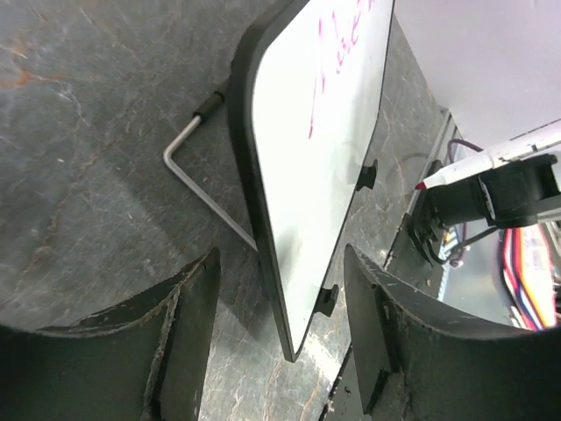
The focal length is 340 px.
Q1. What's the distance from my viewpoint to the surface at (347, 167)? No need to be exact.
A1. Roughly 26 cm.

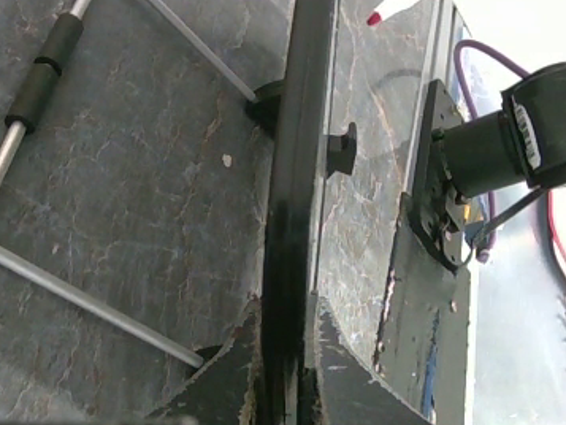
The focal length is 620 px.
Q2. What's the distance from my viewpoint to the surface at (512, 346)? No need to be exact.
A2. Roughly 58 cm.

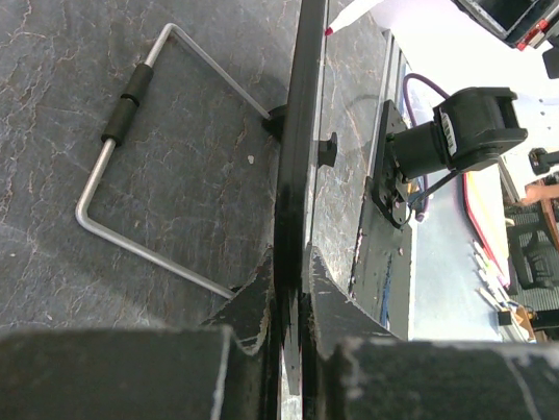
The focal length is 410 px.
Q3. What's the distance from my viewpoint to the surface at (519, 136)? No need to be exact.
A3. Roughly 42 cm.

